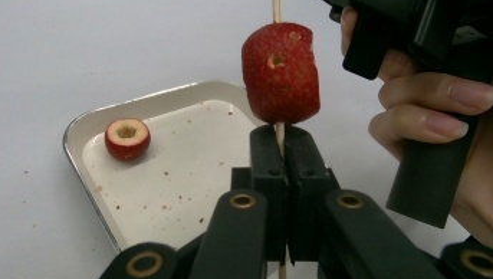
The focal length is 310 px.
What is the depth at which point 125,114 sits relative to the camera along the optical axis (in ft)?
0.76

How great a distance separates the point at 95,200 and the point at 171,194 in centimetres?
4.7

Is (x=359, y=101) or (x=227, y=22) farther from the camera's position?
(x=227, y=22)

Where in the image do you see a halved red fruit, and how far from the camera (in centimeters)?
(128, 138), 20.4 centimeters

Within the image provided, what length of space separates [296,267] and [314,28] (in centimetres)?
37.0

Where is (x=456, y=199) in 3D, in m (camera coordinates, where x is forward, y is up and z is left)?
(0.156, -0.030, -0.105)

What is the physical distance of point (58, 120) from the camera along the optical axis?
0.743 ft

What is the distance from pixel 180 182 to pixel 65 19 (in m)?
0.24

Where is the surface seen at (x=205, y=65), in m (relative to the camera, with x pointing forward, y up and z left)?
(0.323, 0.077, 0.042)

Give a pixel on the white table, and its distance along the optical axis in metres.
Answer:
(49,47), 0.281 metres

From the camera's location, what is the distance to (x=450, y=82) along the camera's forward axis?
0.406 feet

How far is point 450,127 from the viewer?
12.5cm

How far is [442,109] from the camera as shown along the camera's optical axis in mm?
129

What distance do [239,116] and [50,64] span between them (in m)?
0.17

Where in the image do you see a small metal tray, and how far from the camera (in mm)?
(88, 130), 215 mm

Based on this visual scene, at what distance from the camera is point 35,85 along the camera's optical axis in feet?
0.80

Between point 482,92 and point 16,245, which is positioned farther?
point 16,245

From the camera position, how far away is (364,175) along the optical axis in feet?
0.86

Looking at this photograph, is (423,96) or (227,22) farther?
(227,22)

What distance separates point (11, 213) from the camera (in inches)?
6.85
